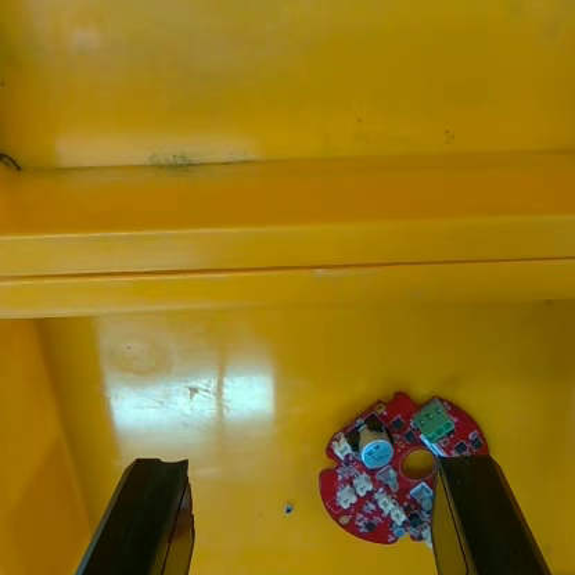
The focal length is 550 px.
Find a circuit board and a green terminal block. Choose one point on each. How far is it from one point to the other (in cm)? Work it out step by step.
Circuit board: at (374, 489), depth ≈ 28.4 cm
Green terminal block: at (435, 419), depth ≈ 27.1 cm
Offset in the image plane ≈ 5.1 cm
Depth offset = 28.4 - 27.1 = 1.3 cm
Straight-line distance = √(offset in the image plane² + depth offset²) = √(5.1² + 1.3²) = 5.3 cm
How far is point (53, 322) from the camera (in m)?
0.263
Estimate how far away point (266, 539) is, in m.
0.314
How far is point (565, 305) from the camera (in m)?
0.262
